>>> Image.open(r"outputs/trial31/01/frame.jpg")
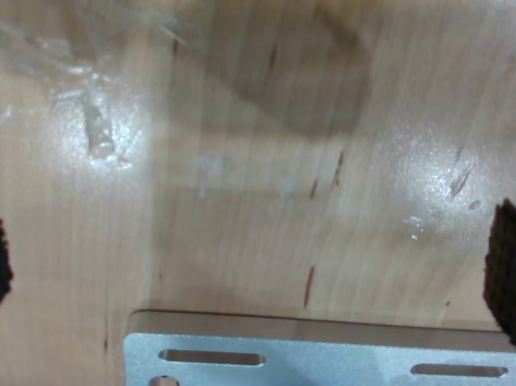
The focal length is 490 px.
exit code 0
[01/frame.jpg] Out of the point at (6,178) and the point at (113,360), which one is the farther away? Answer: The point at (113,360)
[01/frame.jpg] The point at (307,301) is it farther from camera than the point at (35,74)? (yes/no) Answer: Yes
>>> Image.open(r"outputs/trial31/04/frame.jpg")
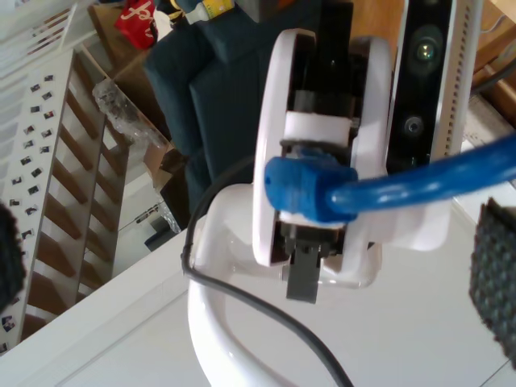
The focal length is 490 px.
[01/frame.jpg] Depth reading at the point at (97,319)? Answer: About 12.9 centimeters
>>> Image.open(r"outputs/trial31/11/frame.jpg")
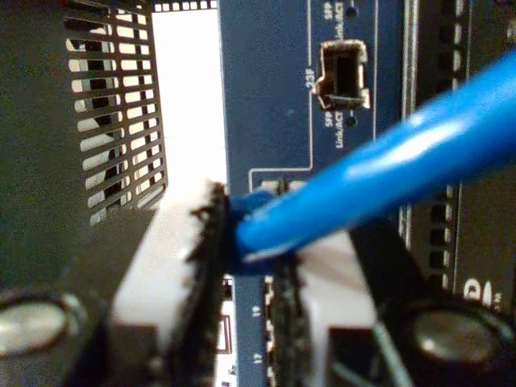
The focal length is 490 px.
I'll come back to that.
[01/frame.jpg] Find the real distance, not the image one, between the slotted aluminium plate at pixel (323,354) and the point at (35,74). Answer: About 9.6 centimeters
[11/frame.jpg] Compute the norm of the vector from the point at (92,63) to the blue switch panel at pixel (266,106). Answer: About 31.2 centimeters
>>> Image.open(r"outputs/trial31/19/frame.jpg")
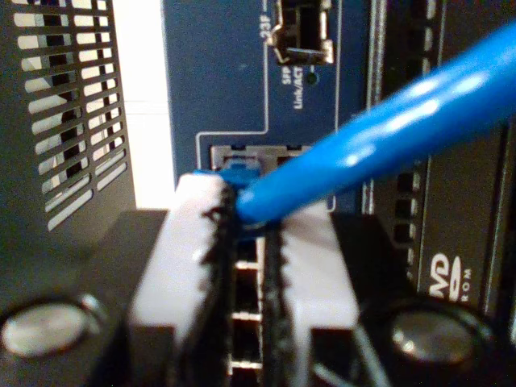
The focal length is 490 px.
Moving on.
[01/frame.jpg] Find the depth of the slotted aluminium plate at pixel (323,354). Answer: About 13.1 centimeters
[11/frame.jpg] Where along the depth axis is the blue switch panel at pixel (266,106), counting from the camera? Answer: About 12.1 centimeters
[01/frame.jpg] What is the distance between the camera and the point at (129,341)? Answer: About 12.5 centimeters
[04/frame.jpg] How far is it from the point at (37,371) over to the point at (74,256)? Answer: About 264.2 centimeters
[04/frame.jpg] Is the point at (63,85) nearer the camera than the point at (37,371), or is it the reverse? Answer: The point at (37,371)
